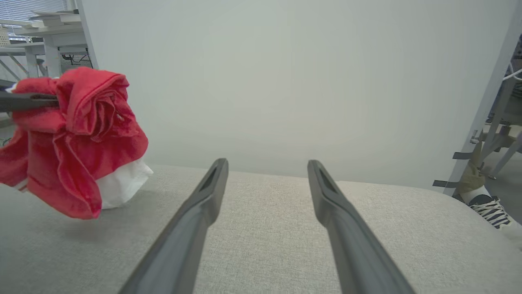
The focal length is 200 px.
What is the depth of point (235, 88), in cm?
61.8
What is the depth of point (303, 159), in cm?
65.2
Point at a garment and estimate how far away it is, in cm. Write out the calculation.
Pixel: (82, 139)
Opposite edges: (61, 75), (83, 219)
Size in pixels = sqrt((83 - 61)**2 + (219 - 75)**2) = 146 px
True size ~ 17.2 cm
Distance from the camera = focal length * true size / size in pixels = 200 * 17.2 / 146 = 23.6 cm
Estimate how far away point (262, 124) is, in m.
0.642
